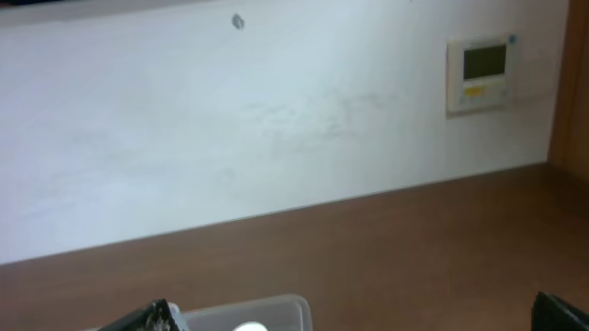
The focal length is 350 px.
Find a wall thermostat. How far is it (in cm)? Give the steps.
Position in the image: (482, 57)
Edges: (482, 38), (482, 108)
Size in the image = 108 - 38 = 70 px
Actual size ~ 12.1 cm
Depth = focal length * actual size / size in the image = 350 * 12.1 / 70 = 60.5 cm
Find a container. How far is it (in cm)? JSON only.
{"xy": [281, 313], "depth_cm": 30.8}
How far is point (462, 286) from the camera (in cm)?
43.3
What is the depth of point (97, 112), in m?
0.553
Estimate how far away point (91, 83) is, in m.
0.535
